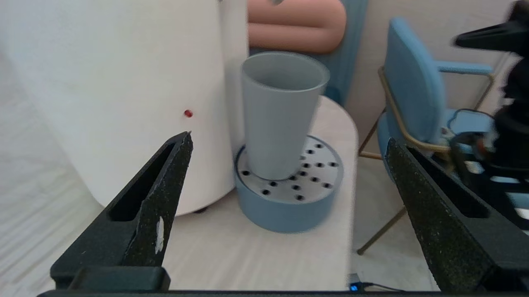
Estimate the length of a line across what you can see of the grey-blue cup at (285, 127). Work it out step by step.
True size: about 13.1 cm
Edge pixels: (285, 52), (285, 178)
Size in the image = 178 - 52 = 126 px
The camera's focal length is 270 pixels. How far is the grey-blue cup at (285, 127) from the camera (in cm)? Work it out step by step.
Depth = focal length * true size / size in the image = 270 * 13.1 / 126 = 28.1 cm
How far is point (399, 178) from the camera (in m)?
0.11
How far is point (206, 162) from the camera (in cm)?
27.6
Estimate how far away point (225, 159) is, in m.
0.29
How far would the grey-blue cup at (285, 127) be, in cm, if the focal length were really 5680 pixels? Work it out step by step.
Depth = focal length * true size / size in the image = 5680 * 13.1 / 126 = 590.5 cm
